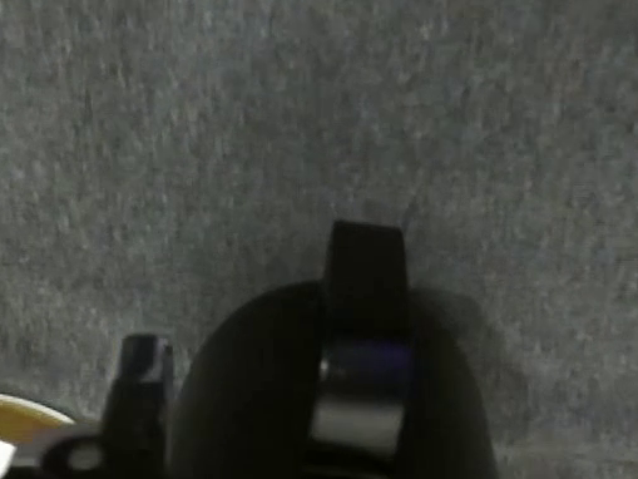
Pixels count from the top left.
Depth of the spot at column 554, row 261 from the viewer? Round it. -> Around 0.25 meters
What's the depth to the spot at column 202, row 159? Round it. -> Around 0.24 meters
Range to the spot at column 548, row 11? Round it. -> Around 0.22 meters
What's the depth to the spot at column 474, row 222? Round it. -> Around 0.24 meters
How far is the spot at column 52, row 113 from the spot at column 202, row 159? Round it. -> Around 0.04 meters
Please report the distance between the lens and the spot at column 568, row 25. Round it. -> Around 0.22 meters
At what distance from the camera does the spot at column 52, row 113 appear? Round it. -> Around 0.24 meters
